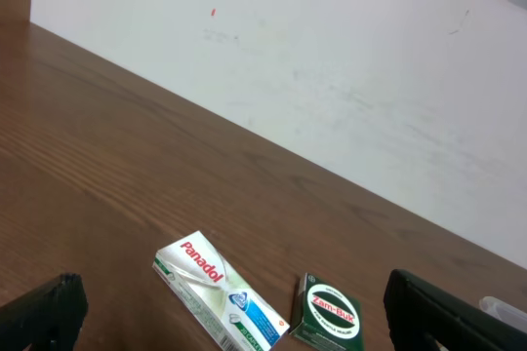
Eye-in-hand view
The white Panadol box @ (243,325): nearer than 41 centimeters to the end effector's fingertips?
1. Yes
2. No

1.

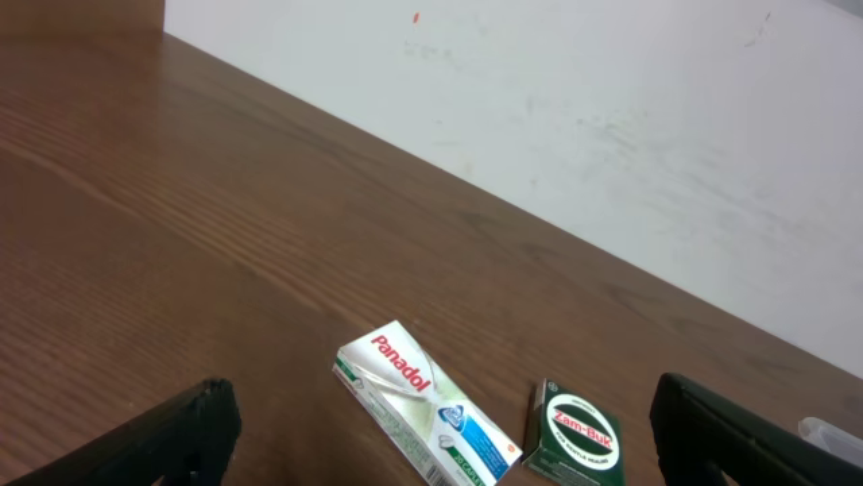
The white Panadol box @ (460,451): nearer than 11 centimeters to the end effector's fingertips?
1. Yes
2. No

2.

